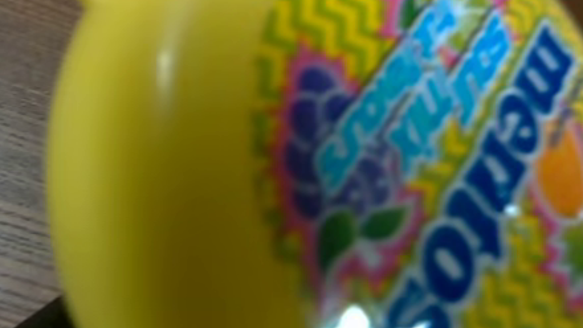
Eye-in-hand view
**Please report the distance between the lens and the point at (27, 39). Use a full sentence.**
In this image, the depth of the point at (27, 39) is roughly 5.0in.

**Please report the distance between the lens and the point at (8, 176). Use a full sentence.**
In this image, the depth of the point at (8, 176) is roughly 4.4in.

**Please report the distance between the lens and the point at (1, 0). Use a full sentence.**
In this image, the depth of the point at (1, 0) is roughly 5.0in.

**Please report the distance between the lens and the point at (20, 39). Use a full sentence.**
In this image, the depth of the point at (20, 39) is roughly 5.0in.

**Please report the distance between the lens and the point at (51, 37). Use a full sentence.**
In this image, the depth of the point at (51, 37) is roughly 5.1in.

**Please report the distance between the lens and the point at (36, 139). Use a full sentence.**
In this image, the depth of the point at (36, 139) is roughly 4.6in.

